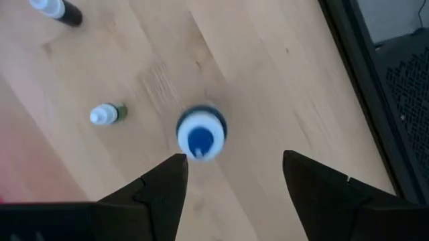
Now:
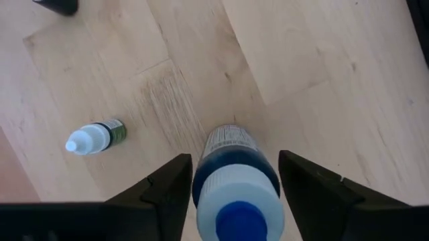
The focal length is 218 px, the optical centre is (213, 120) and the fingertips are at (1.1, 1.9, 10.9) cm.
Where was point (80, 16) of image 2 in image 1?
[84, 26]
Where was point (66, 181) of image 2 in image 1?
[83, 150]
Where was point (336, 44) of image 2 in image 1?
[273, 34]
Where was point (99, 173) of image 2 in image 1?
[109, 142]
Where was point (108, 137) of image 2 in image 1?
[115, 113]
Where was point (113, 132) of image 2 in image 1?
[119, 109]
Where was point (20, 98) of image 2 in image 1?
[43, 92]
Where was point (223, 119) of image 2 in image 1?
[197, 95]
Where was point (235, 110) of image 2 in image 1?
[205, 88]
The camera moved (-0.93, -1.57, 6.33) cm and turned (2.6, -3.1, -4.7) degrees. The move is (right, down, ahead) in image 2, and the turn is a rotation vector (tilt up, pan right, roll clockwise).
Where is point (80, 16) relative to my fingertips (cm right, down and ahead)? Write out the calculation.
Match in image 1: (84, 26)
Lens distortion: small
Corrected for the turn = (84, 26) rotated by (-2.6, 3.1, 4.7) degrees = (109, 31)
Shift in x = 109 - 80 = 29 px
Pixels from centre = 109 - 213 = -104 px
Depth = (focal length * move right - pixels from centre * move ahead) / shift = (218 * (-0.93) - (-104) * 6.33) / 29 = (-202.74 - (-658.32)) / 29 = 455.58 / 29 = 15.7 cm
Right of the camera ~ -9.7 cm
Down from the camera ~ -7.6 cm
Offset = (right, down, depth) - fingertips = (-9.7, -7.6, 15.7) - (1.1, 1.9, 10.9) = (-10.8, -9.5, 4.8) cm
Between the fingers? no
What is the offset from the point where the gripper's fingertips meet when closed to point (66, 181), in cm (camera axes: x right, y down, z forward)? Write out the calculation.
Match in image 1: (83, 150)
Lens distortion: small
Corrected for the turn = (83, 150) rotated by (-2.6, 3.1, 4.7) degrees = (95, 149)
Shift in y = 149 - 181 = -32 px
Pixels from centre = 149 - 120 = 29 px
Depth = (focal length * move down - pixels from centre * move ahead) / shift = (218 * (-1.57) - 29 * 6.33) / (-32) = (-342.26 - 183.57) / (-32) = -525.83 / (-32) = 16.4 cm
Right of the camera = (x - centre x) * depth / focal length = (66 - 213) * 16.4 / 218 = -11.1 cm
Down from the camera = (y - centre y) * depth / focal length = (181 - 120) * 16.4 / 218 = 4.6 cm
Offset = (right, down, depth) - fingertips = (-11.1, 4.6, 16.4) - (1.1, 1.9, 10.9) = (-12.2, 2.7, 5.5) cm
Between the fingers? no
